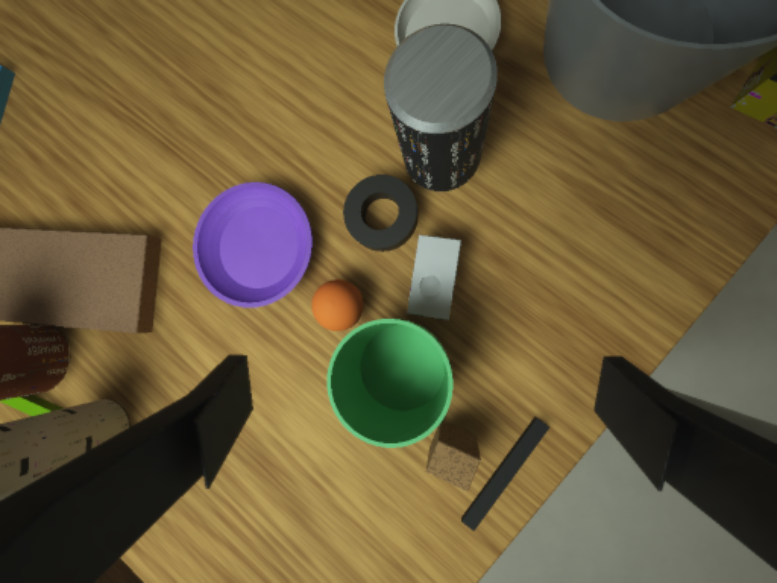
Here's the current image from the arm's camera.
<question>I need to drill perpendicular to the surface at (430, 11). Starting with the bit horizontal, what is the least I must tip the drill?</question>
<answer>89 deg.</answer>
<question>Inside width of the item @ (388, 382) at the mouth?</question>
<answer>8 cm.</answer>
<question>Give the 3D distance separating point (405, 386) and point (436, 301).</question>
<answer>8 cm.</answer>
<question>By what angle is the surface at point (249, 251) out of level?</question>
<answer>0 deg.</answer>
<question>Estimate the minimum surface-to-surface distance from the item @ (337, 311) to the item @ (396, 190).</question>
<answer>3 cm.</answer>
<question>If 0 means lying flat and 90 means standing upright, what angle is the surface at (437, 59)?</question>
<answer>0 deg.</answer>
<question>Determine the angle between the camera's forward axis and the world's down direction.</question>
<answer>9 deg.</answer>
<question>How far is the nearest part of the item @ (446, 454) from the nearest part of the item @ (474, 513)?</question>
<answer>2 cm.</answer>
